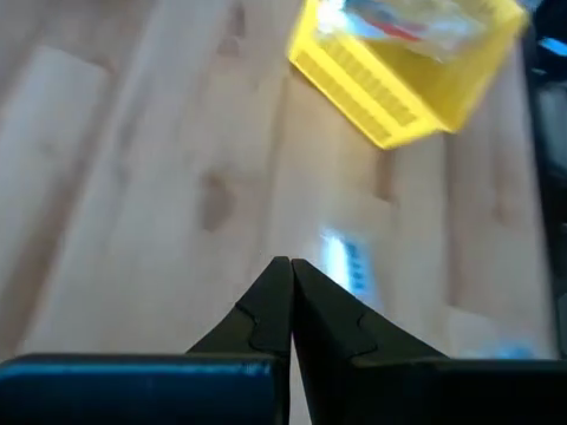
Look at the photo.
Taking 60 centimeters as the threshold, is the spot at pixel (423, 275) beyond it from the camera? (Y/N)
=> N
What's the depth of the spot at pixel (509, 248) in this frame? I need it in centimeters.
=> 28.5 centimeters
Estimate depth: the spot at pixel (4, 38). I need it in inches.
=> 7.2 inches
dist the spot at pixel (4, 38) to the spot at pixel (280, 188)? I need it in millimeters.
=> 163 millimeters
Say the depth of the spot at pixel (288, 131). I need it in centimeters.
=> 23.8 centimeters
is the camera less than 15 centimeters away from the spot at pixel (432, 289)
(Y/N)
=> N
